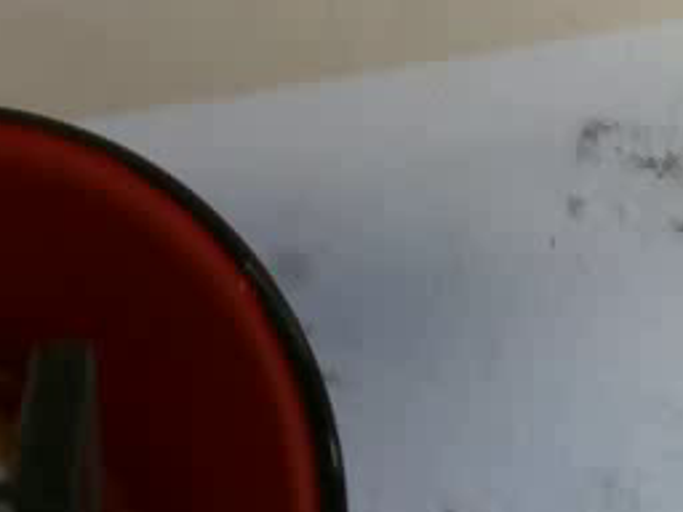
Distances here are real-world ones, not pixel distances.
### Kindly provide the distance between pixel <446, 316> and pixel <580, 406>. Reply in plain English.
About 3.2 cm.

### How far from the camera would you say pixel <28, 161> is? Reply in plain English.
About 29.7 cm.

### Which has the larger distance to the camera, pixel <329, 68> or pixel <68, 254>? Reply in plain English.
That would be pixel <329, 68>.

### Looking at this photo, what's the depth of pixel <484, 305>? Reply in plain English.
It's roughly 34.6 cm from the lens.

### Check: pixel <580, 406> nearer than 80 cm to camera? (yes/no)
yes

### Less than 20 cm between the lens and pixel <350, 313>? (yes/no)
no

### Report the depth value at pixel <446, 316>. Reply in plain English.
Close to 34.6 cm.

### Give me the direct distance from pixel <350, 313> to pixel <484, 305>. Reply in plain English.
They're about 2.8 cm apart.

